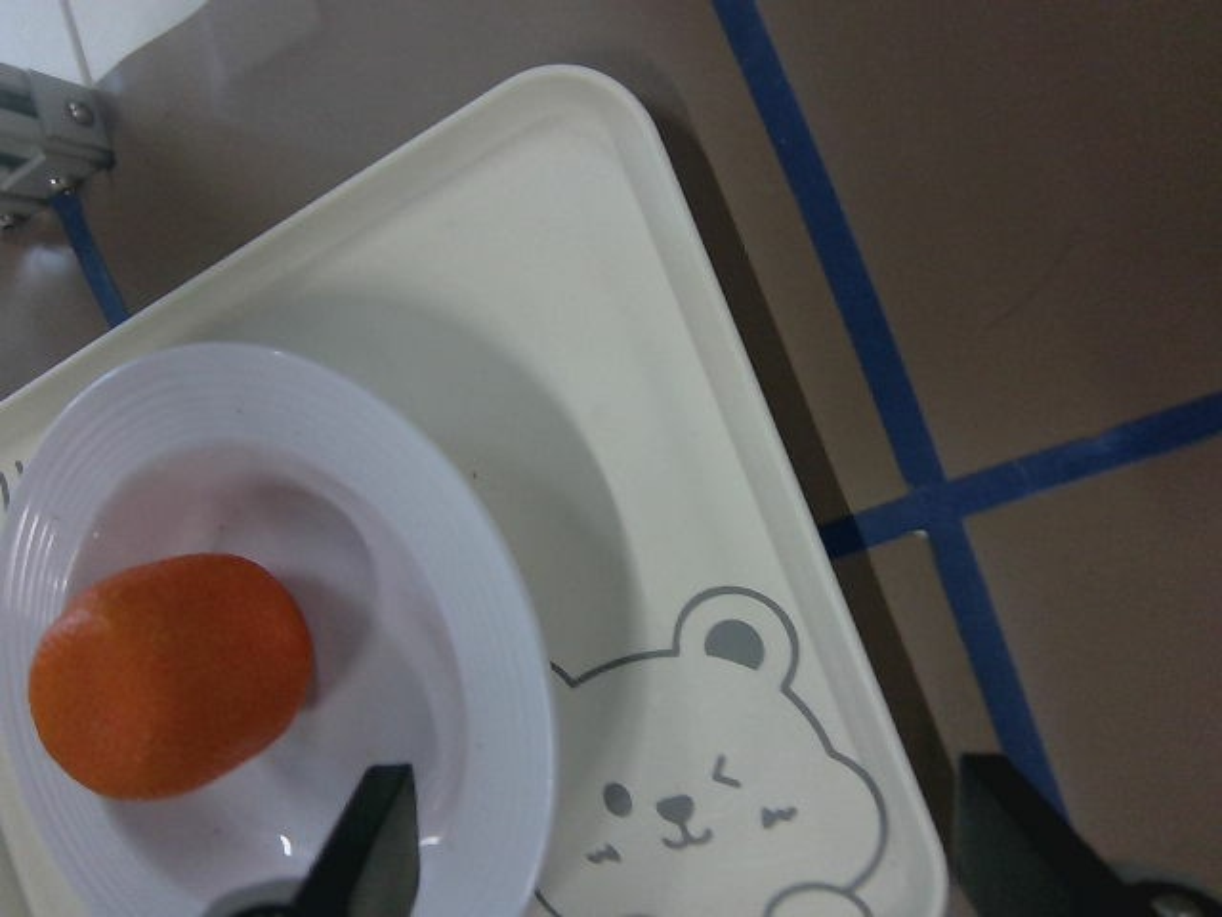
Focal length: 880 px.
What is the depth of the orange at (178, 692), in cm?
26.0
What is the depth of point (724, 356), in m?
0.238
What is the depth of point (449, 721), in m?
0.285
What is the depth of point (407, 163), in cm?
26.3
